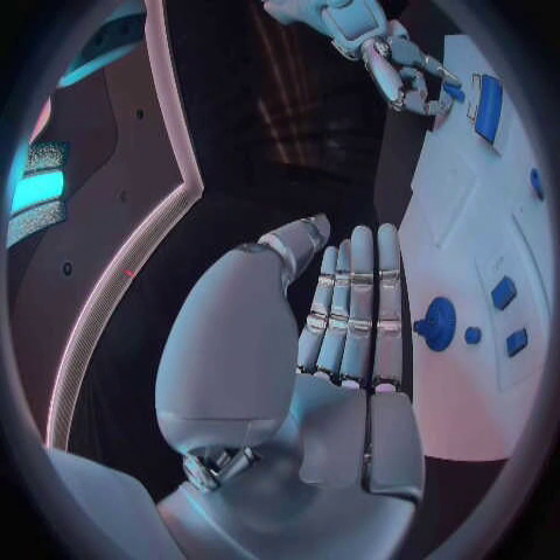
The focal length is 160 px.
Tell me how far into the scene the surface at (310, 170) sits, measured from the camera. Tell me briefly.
The distance from the camera to the surface at (310, 170) is 0.983 meters.
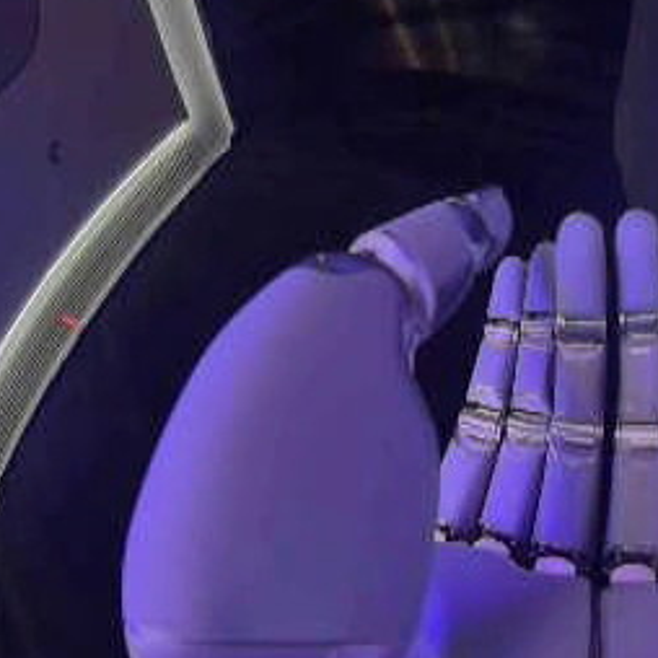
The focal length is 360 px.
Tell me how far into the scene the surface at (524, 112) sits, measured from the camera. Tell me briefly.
The distance from the camera to the surface at (524, 112) is 0.844 meters.
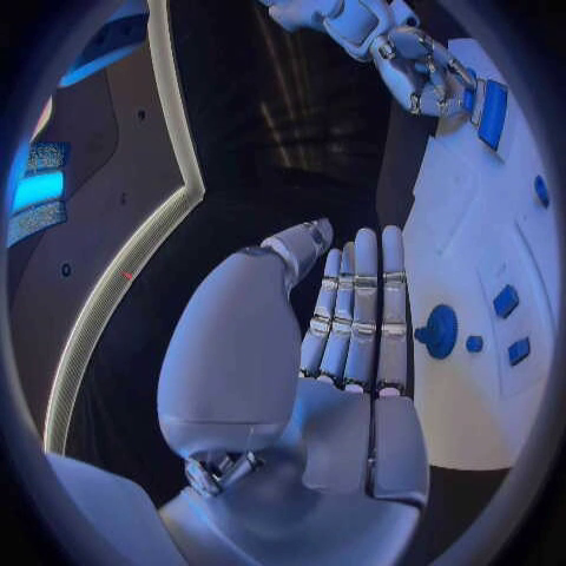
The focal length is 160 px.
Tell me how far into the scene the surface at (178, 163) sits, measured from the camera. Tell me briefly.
The distance from the camera to the surface at (178, 163) is 1.175 meters.
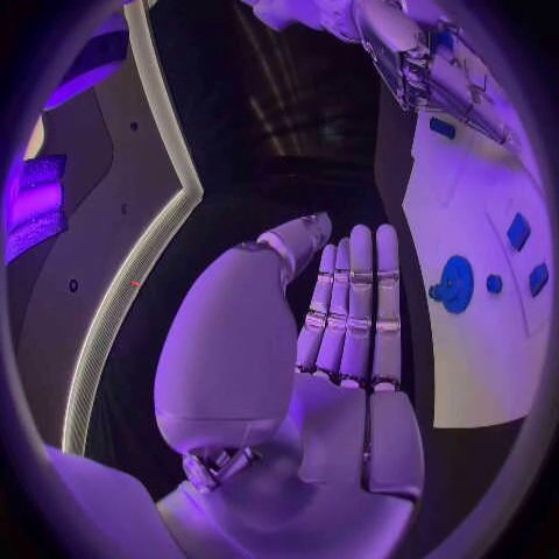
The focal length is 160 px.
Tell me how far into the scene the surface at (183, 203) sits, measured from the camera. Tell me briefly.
The distance from the camera to the surface at (183, 203) is 1.284 meters.
